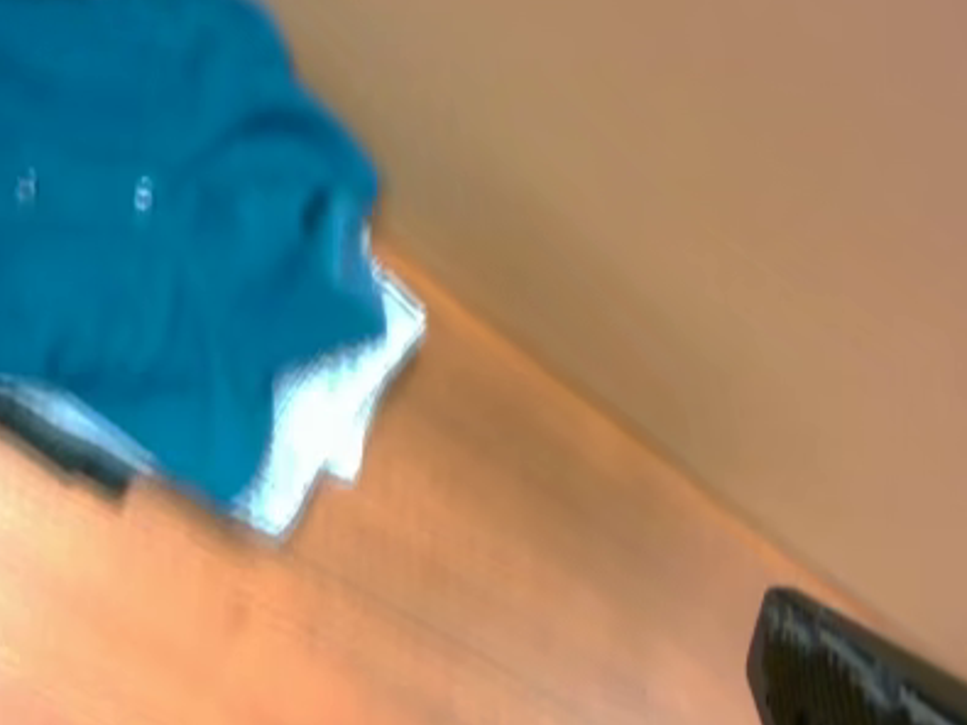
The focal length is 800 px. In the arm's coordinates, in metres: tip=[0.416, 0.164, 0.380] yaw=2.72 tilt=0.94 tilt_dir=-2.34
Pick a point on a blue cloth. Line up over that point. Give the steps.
Blue cloth: pixel (145, 175)
Spot straight below the gripper: (60, 666)
Offset right in the image ≈ -0.002 m
Offset up in the image ≈ 0.256 m
Image right, in the arm's axes = (cos(yaw), sin(yaw)) = (cos(2.72), sin(2.72)) = (-0.912, 0.409)
Image up, in the arm's axes = (-sin(yaw), cos(yaw)) = (-0.409, -0.912)
Move = offset right * image right + offset up * image up = -0.002 * (-0.912, 0.409) + 0.256 * (-0.409, -0.912) = (-0.103, -0.234) m
New position = tip + move = (0.416, 0.164) + (-0.103, -0.234) = (0.313, -0.070) m
Length of the move = sqrt((-0.103)^2 + (-0.234)^2) = 0.256 m
Lined up before moving (within 0.02 m)? 0.256 >= 0.02, so no
